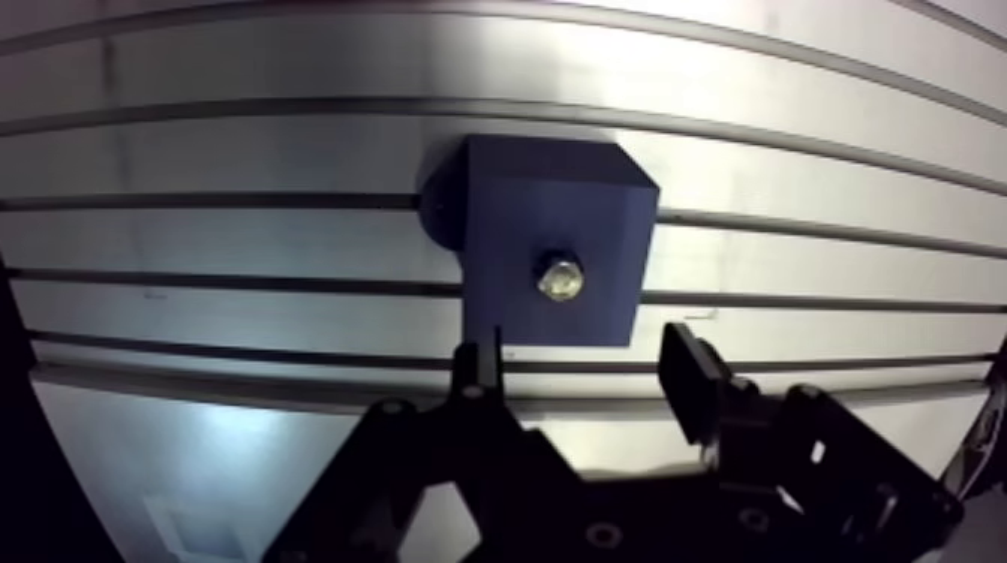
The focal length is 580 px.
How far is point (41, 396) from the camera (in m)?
0.329
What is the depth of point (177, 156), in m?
0.269
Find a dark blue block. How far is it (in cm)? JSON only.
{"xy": [561, 193], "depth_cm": 21.4}
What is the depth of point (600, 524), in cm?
8.2
